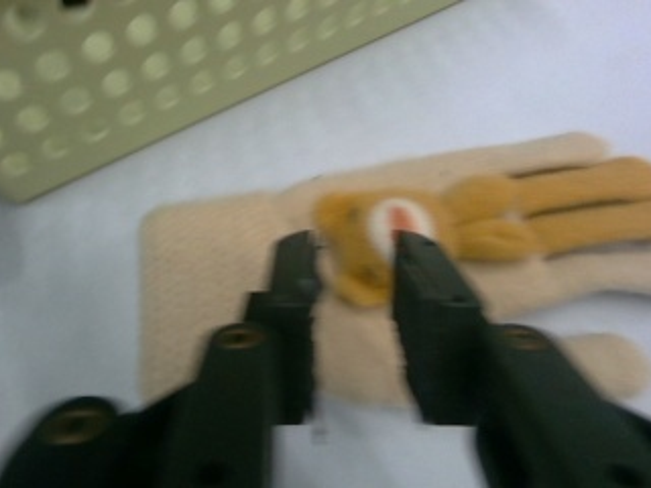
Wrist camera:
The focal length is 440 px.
In terms of distance from the camera, does the cream glove @ 517,287 exceed the surface at 479,322? yes
Can you tell how far the perforated yellow-green plastic basket @ 121,82 is from the camera? about 15 cm
Say the depth of the surface at 49,90. about 14 cm
How far off is the surface at 271,102 from whoever took this picture? about 20 cm
The perforated yellow-green plastic basket @ 121,82 and the surface at 479,322: distance? about 14 cm
Along the viewing direction, how far away is the surface at 442,314? about 8 cm
Relative to the camera, is the surface at 568,308 nearer than the surface at 405,257? no
